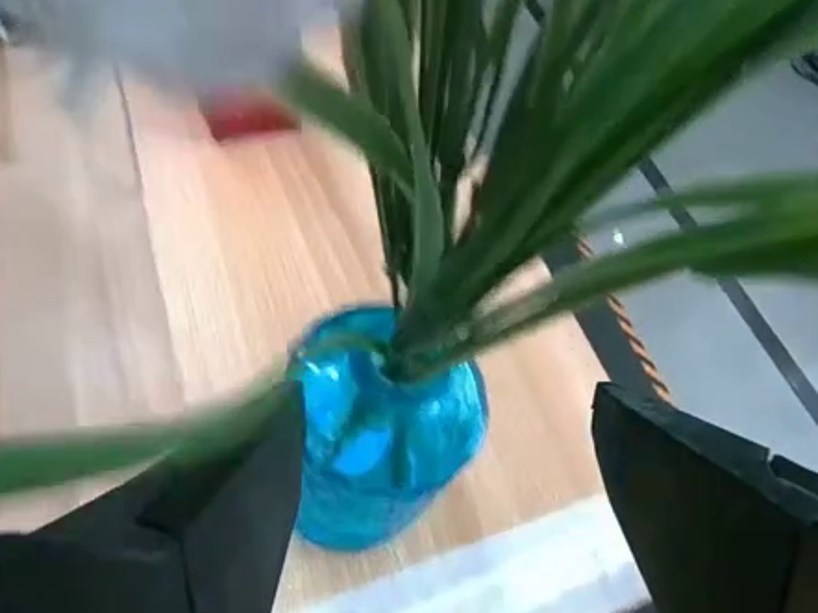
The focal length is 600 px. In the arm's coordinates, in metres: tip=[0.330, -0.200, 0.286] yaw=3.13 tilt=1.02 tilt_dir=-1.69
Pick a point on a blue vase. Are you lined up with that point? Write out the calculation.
Blue vase: at (389, 426)
Going straight down, the gripper lands at: (359, 579)
Gap right in the picture ≈ -0.002 m
Gap up in the picture ≈ 0.024 m
Picture right, in the arm's axes = (cos(yaw), sin(yaw)) = (cos(3.13), sin(3.13)) = (-1.000, 0.012)
Picture up, in the arm's axes = (-sin(yaw), cos(yaw)) = (-0.012, -1.000)
Move = gap right × picture right + gap up × picture up = -0.002 × (-1.000, 0.012) + 0.024 × (-0.012, -1.000) = (0.002, -0.024) m
Goal = tip + move = (0.330, -0.200) + (0.002, -0.024) = (0.332, -0.224) m
Distance to move = √(0.002² + (-0.024)²) = 0.024 m
Lined up (within 0.02 m)? 0.024 ≥ 0.02, so no
